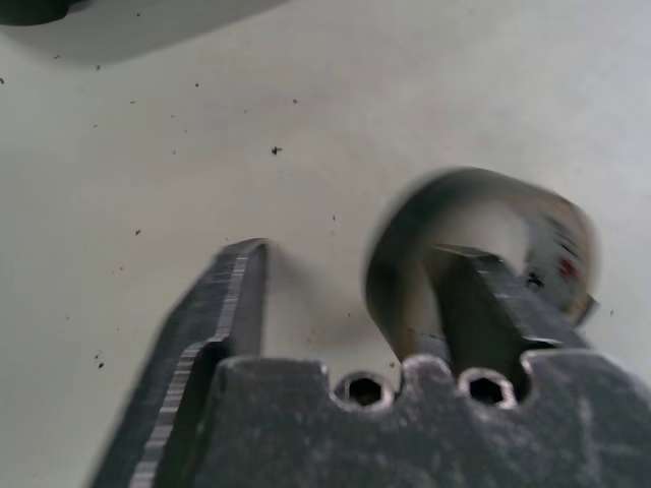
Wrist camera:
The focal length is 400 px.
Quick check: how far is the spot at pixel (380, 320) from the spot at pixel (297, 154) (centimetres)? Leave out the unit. 5.2
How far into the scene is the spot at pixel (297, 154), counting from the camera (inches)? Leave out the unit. 4.6
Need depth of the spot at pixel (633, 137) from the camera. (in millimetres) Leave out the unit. 123
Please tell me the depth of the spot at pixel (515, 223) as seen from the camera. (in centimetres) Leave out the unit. 10.6
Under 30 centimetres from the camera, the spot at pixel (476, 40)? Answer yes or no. Yes.
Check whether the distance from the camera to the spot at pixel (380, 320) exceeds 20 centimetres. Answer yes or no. No.
